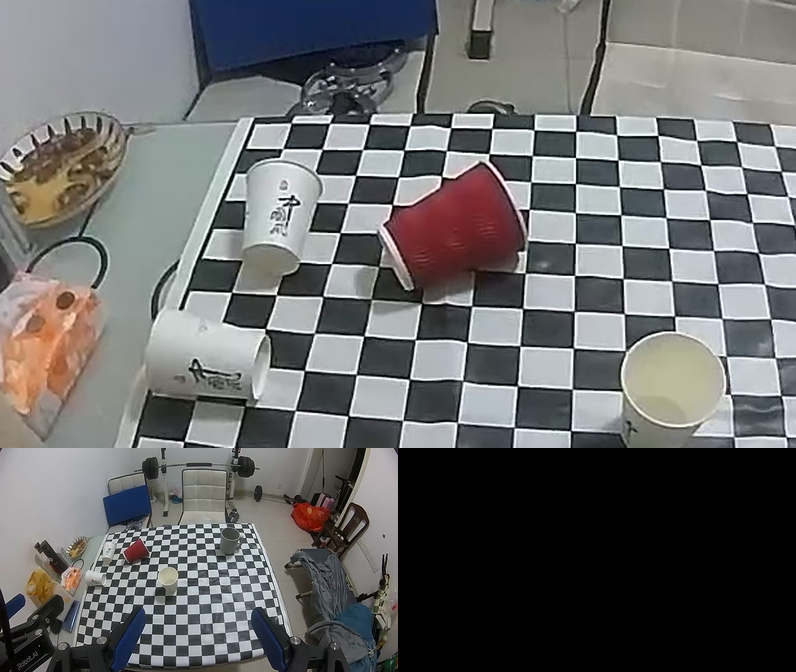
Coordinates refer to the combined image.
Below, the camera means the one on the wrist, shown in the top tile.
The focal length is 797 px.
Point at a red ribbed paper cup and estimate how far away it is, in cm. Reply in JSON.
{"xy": [453, 225], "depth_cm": 67.6}
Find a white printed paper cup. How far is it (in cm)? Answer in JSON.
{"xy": [209, 359], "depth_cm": 60.5}
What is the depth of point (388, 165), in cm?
82.2
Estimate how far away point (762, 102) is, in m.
1.371
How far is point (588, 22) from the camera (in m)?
2.277
